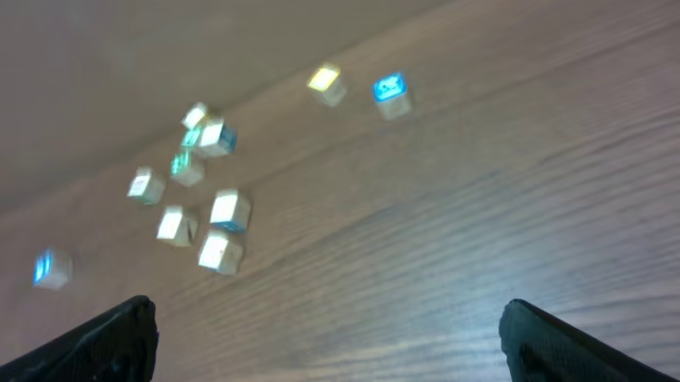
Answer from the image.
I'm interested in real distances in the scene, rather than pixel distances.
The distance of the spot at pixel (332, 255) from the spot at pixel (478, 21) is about thirty-one centimetres.
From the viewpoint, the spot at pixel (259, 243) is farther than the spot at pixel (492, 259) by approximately ten centimetres.
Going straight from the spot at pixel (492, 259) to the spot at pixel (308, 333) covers seventeen centimetres.
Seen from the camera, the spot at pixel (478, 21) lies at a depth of thirty-nine centimetres.
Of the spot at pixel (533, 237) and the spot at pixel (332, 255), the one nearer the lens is the spot at pixel (533, 237).
